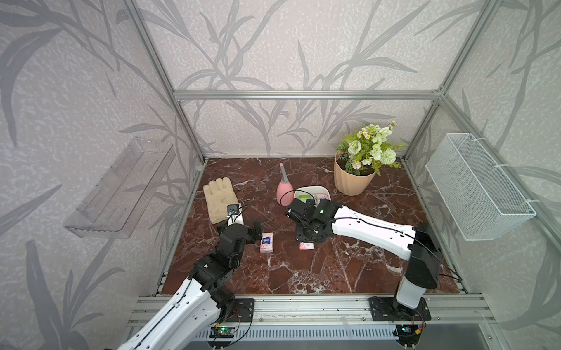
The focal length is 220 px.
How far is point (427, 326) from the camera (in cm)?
71.6
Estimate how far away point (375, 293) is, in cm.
79.1
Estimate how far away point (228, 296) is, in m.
0.660
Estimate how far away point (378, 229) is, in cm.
49.0
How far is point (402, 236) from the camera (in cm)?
46.6
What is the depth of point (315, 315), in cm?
74.1
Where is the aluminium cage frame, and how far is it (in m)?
(284, 312), 0.757 m
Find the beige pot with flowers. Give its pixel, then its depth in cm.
(353, 174), 92.4 cm
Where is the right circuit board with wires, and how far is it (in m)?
(407, 335), 0.723 m
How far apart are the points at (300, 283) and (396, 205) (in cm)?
58.1
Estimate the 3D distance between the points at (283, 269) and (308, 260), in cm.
10.5
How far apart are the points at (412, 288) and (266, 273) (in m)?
0.508
